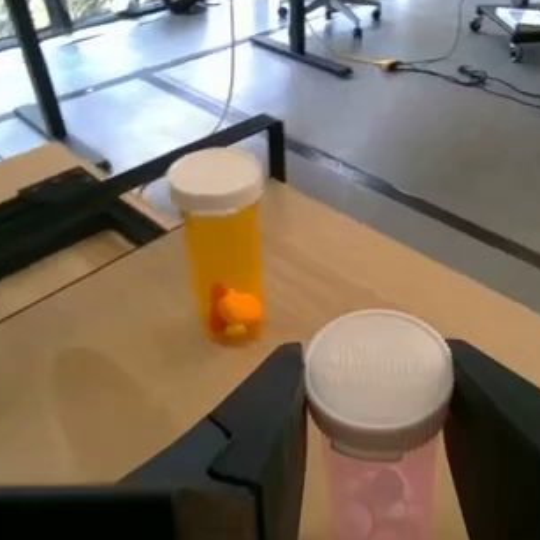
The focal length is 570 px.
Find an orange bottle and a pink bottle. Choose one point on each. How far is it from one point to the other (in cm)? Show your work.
Orange bottle: at (224, 259), depth ≈ 17.4 cm
Pink bottle: at (377, 435), depth ≈ 8.6 cm
Offset across the image ≈ 4.7 cm
Depth offset = 17.4 − 8.6 = 8.8 cm
Distance = √(offset across the image² + depth offset²) = √(4.7² + 8.8²) = 10.0 cm
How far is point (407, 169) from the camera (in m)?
2.238
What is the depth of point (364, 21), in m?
3.598
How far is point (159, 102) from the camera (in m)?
2.684
